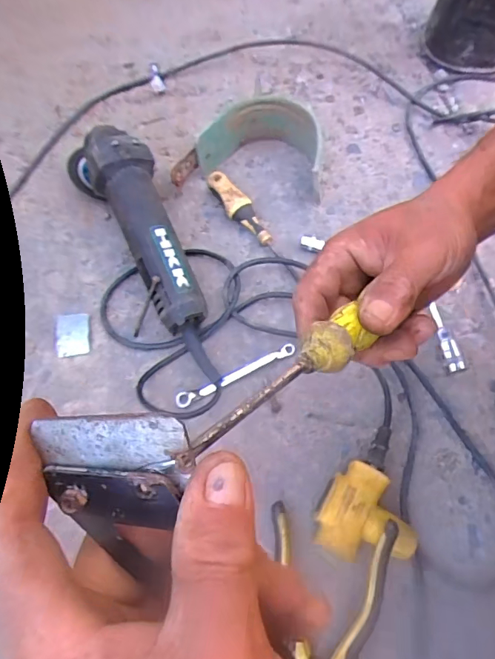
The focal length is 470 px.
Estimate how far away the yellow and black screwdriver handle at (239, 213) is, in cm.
58.1
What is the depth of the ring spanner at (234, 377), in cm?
50.6
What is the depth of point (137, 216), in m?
0.495
